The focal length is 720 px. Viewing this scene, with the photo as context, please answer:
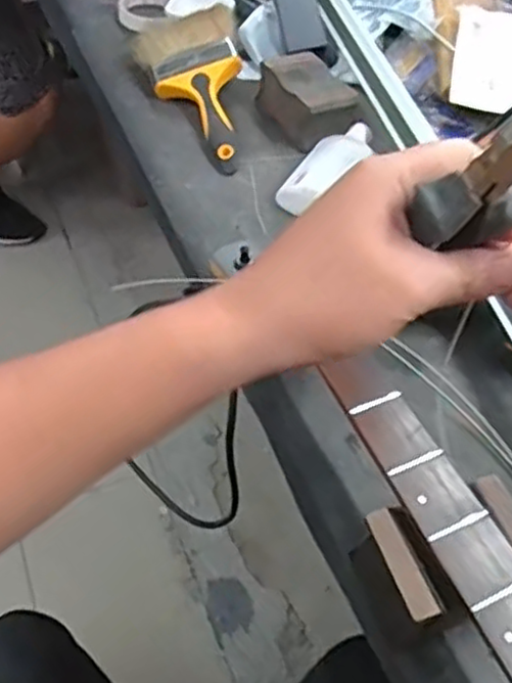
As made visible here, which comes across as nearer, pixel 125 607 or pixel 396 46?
pixel 396 46

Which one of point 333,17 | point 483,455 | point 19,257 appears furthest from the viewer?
point 19,257

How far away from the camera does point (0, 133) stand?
140.4cm

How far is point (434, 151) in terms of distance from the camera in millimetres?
329

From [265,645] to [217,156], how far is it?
2.565 feet

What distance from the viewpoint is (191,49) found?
30.69 inches

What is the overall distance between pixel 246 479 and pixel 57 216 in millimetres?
839

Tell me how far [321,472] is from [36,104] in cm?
105.0

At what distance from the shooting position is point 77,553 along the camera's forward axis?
125.7cm

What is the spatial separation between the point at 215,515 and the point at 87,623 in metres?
0.265

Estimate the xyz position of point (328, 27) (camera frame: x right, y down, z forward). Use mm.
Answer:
(86, -370, 822)

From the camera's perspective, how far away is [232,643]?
1.168m

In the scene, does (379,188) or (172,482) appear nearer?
(379,188)

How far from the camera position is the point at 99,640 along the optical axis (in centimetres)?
119.6

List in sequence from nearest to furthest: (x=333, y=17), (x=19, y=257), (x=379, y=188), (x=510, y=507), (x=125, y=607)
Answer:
(x=379, y=188), (x=510, y=507), (x=333, y=17), (x=125, y=607), (x=19, y=257)

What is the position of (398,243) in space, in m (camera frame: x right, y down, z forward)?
(0.063, -0.044, 0.322)

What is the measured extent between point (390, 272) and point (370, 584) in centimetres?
24.2

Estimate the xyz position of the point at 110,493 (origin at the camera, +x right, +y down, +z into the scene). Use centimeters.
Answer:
(-25.4, 26.2, 128.9)

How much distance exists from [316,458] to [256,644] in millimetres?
733

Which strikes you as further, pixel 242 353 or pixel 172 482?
pixel 172 482

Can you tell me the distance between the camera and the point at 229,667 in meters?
1.155

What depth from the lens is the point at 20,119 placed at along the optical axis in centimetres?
134.2

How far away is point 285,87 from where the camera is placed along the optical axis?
0.737m
